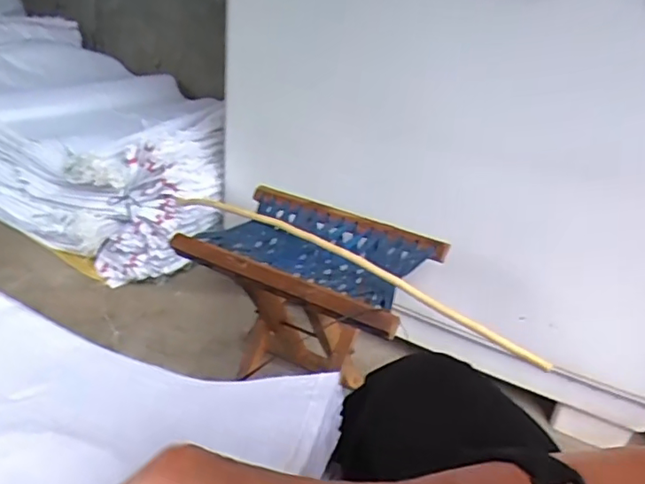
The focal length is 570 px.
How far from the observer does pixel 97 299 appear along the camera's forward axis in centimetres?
108.5

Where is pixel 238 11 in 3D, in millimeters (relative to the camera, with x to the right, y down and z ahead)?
(-122, -334, 815)

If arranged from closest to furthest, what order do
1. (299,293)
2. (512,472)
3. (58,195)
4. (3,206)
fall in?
(512,472) → (299,293) → (58,195) → (3,206)

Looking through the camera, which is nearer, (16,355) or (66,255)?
(16,355)

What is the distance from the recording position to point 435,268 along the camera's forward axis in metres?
0.81

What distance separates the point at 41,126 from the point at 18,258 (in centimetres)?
30.6

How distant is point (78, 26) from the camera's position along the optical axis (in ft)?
5.62

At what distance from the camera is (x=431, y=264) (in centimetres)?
80.0

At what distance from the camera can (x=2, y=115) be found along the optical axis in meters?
1.28

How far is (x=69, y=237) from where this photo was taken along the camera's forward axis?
114.3cm

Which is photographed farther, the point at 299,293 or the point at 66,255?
the point at 66,255

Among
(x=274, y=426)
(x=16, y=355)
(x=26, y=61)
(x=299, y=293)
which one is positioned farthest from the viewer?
(x=26, y=61)

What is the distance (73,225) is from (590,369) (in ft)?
3.22

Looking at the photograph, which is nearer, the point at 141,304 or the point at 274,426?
the point at 274,426

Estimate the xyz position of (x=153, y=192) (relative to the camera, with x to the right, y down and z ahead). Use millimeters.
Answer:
(-303, -88, 1011)

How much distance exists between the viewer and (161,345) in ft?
3.31

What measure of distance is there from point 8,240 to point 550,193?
1.10 metres

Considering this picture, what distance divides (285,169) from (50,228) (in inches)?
23.01

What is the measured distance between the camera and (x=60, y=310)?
1.08m

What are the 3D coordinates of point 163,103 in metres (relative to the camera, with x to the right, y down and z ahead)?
(-0.383, -0.334, 1.352)

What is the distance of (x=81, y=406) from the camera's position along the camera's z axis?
1.501ft

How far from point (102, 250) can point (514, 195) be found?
786mm

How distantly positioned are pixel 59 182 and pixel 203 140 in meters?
0.34
